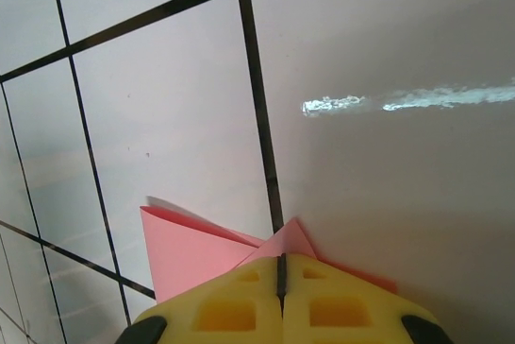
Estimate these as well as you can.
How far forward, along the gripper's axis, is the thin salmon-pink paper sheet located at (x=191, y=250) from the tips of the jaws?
2.4 cm
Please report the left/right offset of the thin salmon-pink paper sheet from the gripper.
2.9 cm left
